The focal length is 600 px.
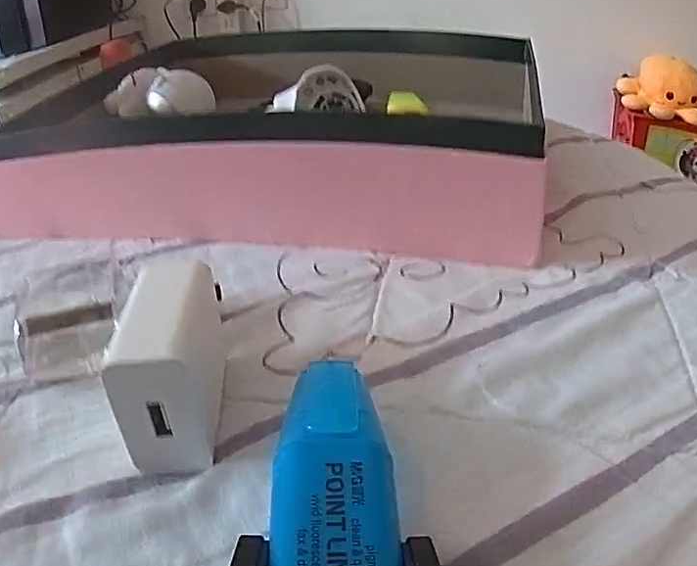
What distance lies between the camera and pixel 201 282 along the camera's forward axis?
0.171 m

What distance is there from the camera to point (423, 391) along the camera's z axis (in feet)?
0.564

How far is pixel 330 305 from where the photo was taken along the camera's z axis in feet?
0.704

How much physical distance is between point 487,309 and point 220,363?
0.093 meters

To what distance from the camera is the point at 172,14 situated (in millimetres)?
1339

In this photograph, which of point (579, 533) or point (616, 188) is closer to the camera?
point (579, 533)

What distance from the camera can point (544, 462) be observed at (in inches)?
5.71

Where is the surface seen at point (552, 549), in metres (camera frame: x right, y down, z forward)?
(0.047, 0.059, 0.122)

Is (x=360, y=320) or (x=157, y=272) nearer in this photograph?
(x=157, y=272)

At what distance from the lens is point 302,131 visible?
23.2 centimetres

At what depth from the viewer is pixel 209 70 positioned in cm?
46.5

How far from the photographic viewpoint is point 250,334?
0.662 ft

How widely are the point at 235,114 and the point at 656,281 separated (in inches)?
7.10

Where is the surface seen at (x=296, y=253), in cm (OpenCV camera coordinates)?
(-2.1, -1.3, 25.0)

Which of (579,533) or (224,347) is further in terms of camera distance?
(224,347)

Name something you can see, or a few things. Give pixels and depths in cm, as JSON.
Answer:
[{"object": "bedspread", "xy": [636, 421], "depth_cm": 15.6}]

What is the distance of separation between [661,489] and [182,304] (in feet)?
0.443

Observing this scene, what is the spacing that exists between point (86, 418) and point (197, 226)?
11.7 cm
